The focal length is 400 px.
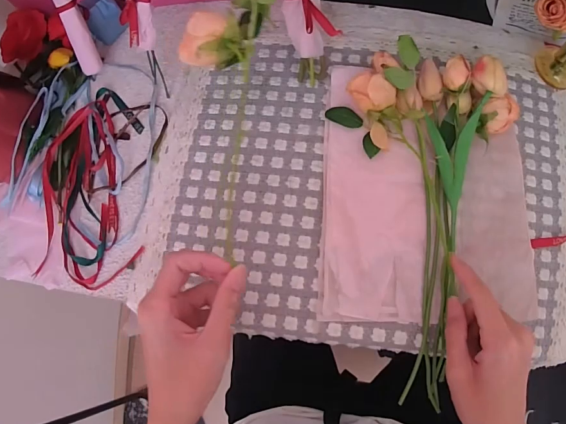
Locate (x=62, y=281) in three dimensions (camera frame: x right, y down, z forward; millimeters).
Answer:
(-263, 74, 413)

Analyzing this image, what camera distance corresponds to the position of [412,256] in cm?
35.3

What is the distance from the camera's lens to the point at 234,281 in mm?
290

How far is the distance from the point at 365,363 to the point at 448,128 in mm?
539

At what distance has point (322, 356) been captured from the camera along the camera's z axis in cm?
74.3

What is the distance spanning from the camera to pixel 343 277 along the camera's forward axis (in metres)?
0.346

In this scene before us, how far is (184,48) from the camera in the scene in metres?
0.290

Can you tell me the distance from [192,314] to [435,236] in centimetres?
22.9

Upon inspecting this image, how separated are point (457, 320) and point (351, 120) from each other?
8.50 inches

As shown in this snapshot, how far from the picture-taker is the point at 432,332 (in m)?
0.335

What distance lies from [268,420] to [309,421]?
0.228 ft

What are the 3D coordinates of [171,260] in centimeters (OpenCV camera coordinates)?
(-8.4, 3.4, 28.5)

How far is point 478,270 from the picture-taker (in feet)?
1.099

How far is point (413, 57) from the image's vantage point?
0.346 m

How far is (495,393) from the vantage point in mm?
247

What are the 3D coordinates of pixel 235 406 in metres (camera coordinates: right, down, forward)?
(-0.092, 0.356, 0.665)
